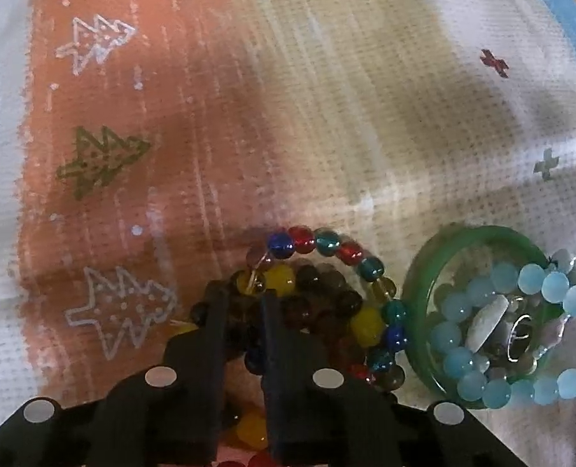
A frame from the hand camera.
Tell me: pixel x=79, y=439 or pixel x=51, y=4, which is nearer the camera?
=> Pixel x=79, y=439
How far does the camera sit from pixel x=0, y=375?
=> 4.6 inches
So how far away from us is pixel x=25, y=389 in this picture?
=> 4.6 inches
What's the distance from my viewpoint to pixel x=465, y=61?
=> 6.3 inches
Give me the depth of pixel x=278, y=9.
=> 6.5 inches
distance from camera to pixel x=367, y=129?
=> 6.0 inches
